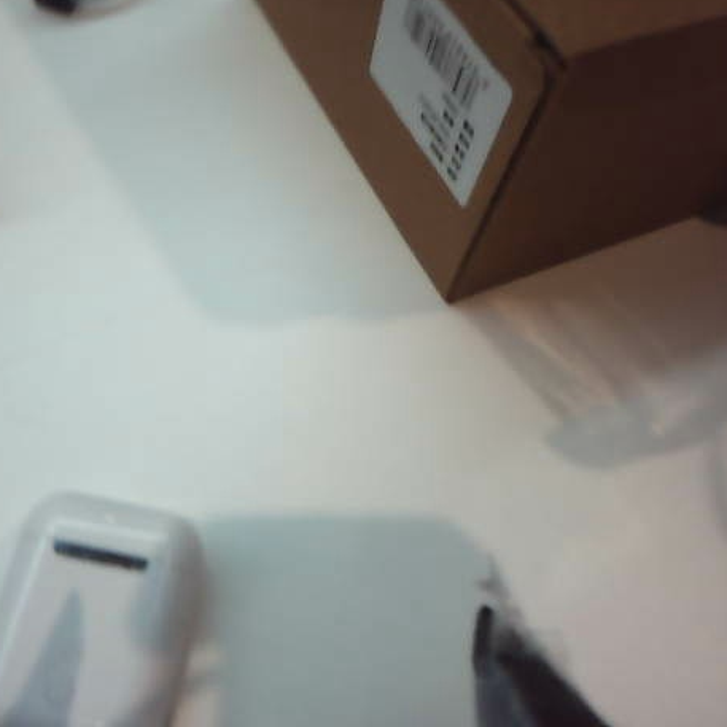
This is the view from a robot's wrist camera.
> How far forward of the tool tip is the earphone case near (83, 616), along the tool axis? No need to be exact.
4 cm forward.
> Is it a move to the right to line the TCP up with the earphone case near (83, 616)?
no
